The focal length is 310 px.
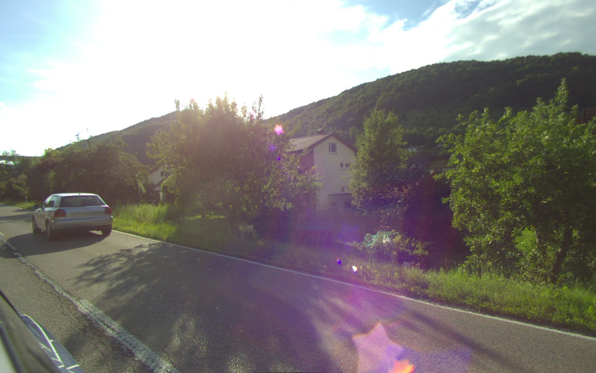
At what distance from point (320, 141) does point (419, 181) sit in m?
16.9

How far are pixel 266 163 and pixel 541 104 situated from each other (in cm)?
885

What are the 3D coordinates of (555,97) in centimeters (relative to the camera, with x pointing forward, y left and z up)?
(792, -670, 218)

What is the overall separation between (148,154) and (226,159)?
3.84 meters

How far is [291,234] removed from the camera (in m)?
19.7

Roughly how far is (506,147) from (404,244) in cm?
816

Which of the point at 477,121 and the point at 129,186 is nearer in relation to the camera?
the point at 477,121

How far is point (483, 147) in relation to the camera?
23.3 feet

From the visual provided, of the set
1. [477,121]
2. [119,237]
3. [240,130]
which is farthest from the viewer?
[240,130]

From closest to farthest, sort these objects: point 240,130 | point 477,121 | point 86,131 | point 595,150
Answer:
point 595,150 < point 477,121 < point 240,130 < point 86,131

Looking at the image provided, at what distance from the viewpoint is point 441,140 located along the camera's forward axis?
754 cm

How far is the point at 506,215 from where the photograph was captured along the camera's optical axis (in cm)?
643

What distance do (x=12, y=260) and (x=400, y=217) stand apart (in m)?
13.8

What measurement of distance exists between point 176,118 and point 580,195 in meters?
12.6

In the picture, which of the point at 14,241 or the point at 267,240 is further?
the point at 267,240

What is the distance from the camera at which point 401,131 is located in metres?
20.0

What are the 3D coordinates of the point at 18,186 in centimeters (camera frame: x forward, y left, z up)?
(5588, 4968, -19)

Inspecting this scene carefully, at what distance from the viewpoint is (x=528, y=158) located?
569cm

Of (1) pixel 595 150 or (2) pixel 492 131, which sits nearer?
(1) pixel 595 150

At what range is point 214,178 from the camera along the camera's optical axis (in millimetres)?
11511

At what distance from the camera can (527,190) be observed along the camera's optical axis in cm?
587

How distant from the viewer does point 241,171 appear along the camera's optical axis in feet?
39.4

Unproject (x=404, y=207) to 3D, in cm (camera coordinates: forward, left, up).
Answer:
(1524, -544, -106)
